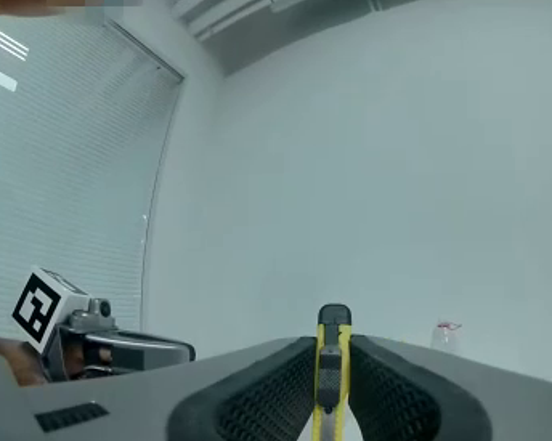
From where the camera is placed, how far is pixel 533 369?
40.5cm

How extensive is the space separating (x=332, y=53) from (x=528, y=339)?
159.0cm

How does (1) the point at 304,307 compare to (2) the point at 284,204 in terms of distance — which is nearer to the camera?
(1) the point at 304,307

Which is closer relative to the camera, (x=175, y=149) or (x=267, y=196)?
(x=267, y=196)

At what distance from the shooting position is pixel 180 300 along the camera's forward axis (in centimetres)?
115.9

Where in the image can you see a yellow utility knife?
(326, 438)

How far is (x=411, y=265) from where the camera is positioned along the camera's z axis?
720 mm

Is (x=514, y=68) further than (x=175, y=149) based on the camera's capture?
No

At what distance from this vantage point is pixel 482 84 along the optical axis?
2.233ft

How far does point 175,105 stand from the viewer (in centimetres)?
132.0

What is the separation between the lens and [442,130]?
0.75m

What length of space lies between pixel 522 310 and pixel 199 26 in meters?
2.23

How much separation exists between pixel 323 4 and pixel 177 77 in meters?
1.15

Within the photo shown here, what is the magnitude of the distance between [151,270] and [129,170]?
45.4 centimetres

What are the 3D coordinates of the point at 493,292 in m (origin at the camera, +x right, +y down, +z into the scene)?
(0.659, 0.237, 0.543)

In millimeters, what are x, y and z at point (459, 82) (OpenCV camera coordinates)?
(741, -598, 740)

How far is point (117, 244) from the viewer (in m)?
0.99

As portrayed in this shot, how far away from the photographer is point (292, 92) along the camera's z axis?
1.25 meters
